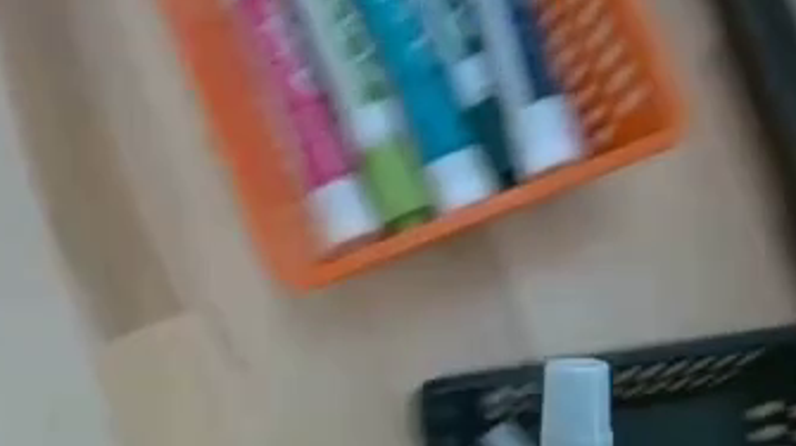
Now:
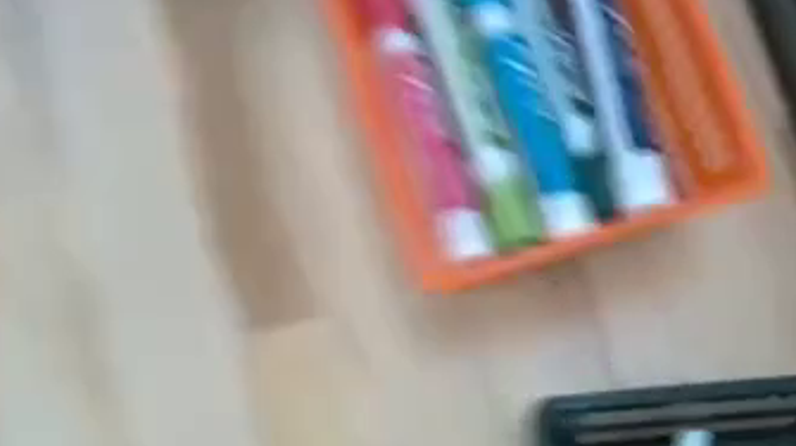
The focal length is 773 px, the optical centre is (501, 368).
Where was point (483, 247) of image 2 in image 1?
[366, 223]
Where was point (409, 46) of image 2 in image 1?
out of view
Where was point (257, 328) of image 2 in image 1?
[115, 329]
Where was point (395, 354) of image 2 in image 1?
[278, 348]
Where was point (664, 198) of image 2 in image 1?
[572, 153]
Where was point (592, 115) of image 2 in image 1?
[485, 54]
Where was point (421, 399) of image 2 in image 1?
[312, 398]
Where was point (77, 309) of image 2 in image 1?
out of view
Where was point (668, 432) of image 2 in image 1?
hidden
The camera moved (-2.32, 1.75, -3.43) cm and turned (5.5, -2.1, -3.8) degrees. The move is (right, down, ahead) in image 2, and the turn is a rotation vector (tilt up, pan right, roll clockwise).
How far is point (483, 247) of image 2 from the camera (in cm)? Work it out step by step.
In image 1: (366, 223)
Lens distortion: small
Corrected for the turn = (366, 223) rotated by (-5.5, 2.1, 3.8) degrees = (404, 292)
Parallax in x = 404 - 483 = -79 px
Pixels from centre = 404 - 501 = -97 px
Depth = (focal length * move right - pixels from centre * move ahead) / parallax = (773 * (-2.32) - (-97) * (-3.43)) / (-79) = (-1793.36 - 332.71) / (-79) = -2126.07 / (-79) = 26.9 cm
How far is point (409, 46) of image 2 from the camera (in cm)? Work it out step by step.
In image 1: out of view, so can't triangulate
Estimated depth ≈ 27.7 cm
